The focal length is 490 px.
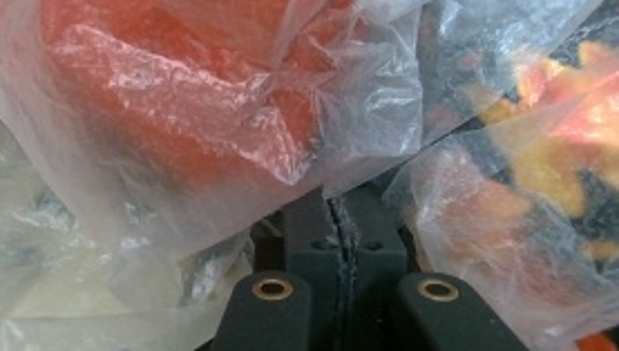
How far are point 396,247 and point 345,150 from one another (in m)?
0.031

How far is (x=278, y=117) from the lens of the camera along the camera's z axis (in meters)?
0.110

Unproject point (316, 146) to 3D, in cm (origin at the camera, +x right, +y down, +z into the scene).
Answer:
(0.1, -0.7, 11.0)

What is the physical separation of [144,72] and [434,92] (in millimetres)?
68

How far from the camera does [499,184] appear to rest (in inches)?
4.64

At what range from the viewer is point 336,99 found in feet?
0.365

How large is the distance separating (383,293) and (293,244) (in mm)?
17

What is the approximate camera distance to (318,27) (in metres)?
0.110

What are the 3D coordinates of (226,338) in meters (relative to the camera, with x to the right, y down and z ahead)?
(-0.011, 0.021, 0.063)

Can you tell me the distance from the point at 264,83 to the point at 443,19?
4.6cm

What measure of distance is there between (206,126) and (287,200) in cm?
2.4

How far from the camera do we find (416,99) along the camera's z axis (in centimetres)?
11.2

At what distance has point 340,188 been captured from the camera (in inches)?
4.44

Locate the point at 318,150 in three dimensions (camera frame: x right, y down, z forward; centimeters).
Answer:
(0.2, -0.6, 11.0)

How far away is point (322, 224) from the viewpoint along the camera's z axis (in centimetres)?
9.1

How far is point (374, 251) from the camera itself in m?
0.084

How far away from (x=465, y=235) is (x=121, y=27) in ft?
0.299

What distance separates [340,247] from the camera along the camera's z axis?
0.086m
